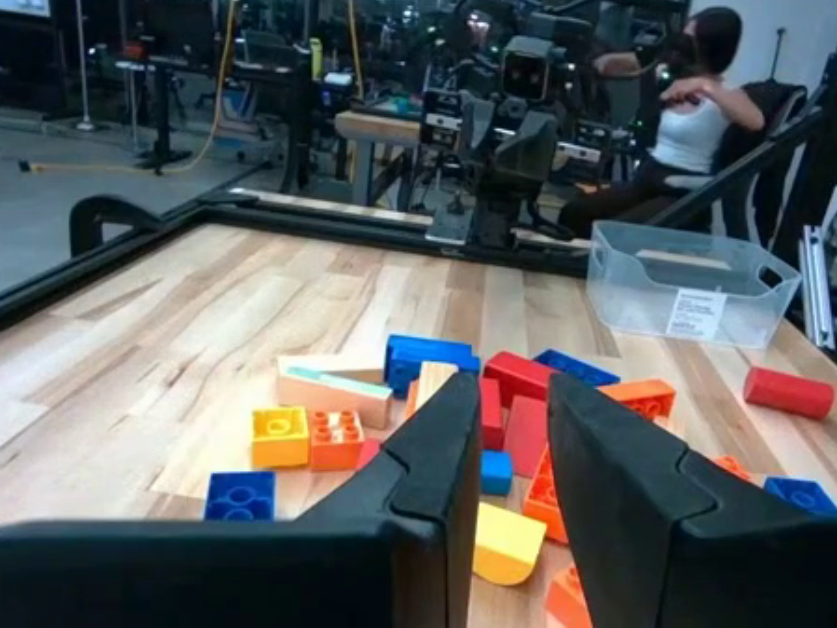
If a tracker's offset is estimated x minus true x (rightward positive), and it put the estimate on the blue brick near (496,459) when the truth was the yellow cube near (276,423), is the offset negative or positive?
A: negative B: positive
=> B
In a swap of the yellow cube near (276,423) and the small red block near (791,394), is the small red block near (791,394)'s trip across the image toward the left or right?
A: right B: left
=> B
If a zoomed-in crop is centered on the small red block near (791,394) and I want it on the blue brick near (496,459) instead, which way do I slide the crop, right or left?
A: right B: left
=> B
